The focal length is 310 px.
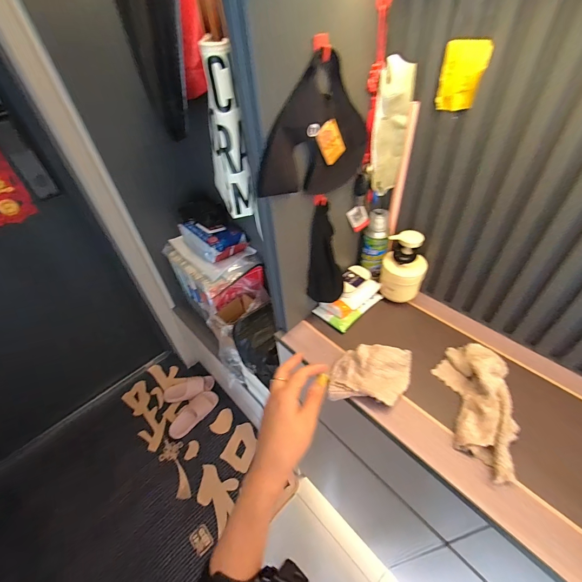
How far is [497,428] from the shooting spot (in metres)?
0.415

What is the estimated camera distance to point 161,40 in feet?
2.018

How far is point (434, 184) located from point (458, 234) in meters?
0.094

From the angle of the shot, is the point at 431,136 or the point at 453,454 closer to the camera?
the point at 453,454

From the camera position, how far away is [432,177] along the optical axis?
1.621 feet

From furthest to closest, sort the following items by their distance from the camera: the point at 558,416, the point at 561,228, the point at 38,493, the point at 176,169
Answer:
the point at 38,493, the point at 176,169, the point at 558,416, the point at 561,228

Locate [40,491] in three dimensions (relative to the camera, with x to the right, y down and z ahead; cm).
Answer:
(-105.4, 84.4, 128.5)

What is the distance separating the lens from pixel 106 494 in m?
1.300

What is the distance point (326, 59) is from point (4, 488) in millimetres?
1923

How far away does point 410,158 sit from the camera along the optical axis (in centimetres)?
50.1

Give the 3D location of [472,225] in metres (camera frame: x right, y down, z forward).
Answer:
(0.292, -0.106, 0.490)

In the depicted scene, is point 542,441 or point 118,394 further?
point 118,394

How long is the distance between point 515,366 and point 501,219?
23.8 cm

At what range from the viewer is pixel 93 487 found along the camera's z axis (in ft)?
4.291

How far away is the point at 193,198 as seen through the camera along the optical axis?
3.629 ft

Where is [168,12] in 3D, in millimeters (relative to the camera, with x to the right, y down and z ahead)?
(-238, -541, 593)

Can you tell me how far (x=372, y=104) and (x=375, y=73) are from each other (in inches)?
1.40

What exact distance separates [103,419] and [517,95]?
5.900 ft

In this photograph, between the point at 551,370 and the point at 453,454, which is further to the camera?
the point at 551,370

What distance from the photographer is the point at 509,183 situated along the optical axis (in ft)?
1.373

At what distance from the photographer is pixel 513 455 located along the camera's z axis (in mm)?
418

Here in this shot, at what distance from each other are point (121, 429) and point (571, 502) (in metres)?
1.620

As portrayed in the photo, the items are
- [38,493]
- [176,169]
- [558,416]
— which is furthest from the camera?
[38,493]
